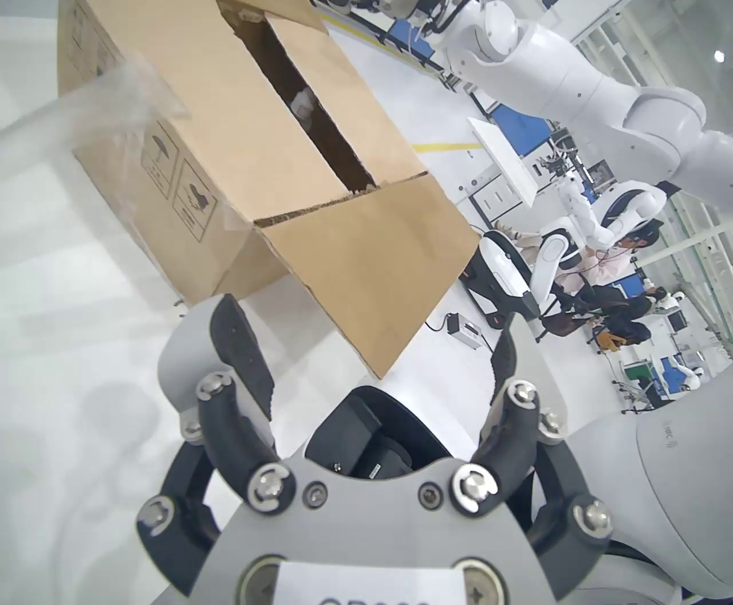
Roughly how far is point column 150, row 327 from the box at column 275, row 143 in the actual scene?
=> ~19.6 cm
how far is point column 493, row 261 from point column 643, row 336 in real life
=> ~351.8 cm
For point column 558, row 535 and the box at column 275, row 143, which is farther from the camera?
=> the box at column 275, row 143
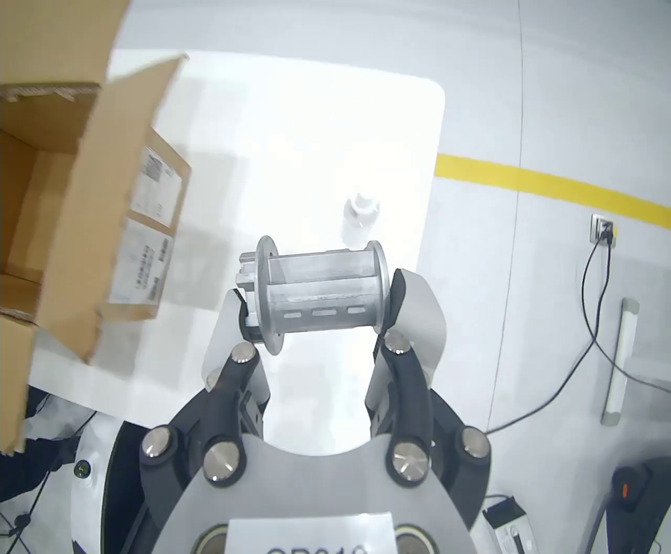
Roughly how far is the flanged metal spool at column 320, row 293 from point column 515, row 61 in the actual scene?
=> ~162.5 cm
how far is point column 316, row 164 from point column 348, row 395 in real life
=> ~33.1 cm
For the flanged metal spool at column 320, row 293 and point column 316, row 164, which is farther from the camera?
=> point column 316, row 164
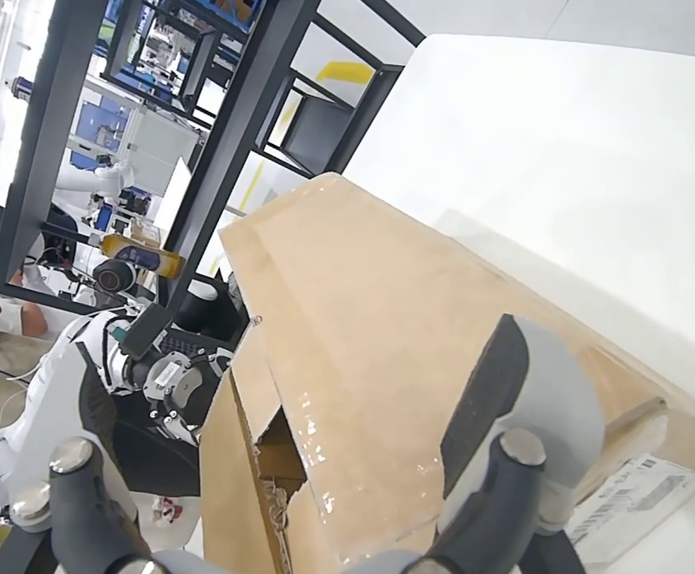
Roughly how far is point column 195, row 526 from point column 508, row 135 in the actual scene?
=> ~144.3 cm
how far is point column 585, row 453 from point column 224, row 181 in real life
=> ~70.4 cm
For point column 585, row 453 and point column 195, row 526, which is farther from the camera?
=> point column 195, row 526
